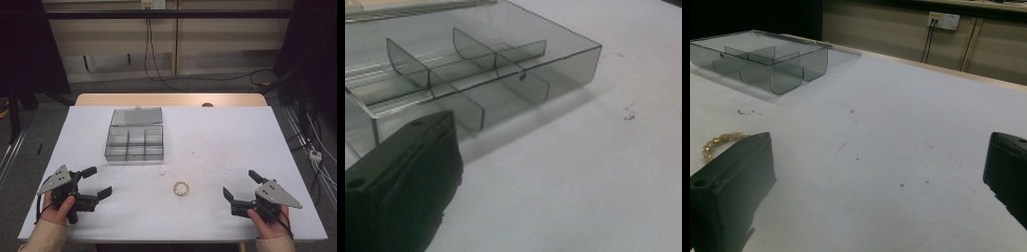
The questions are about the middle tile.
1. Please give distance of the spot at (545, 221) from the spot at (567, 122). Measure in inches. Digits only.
3.7
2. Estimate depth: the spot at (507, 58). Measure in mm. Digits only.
289
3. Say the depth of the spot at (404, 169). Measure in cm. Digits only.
6.9
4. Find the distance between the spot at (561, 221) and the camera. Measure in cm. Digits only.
18.0
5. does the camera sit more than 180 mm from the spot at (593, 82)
yes
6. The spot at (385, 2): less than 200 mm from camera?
no
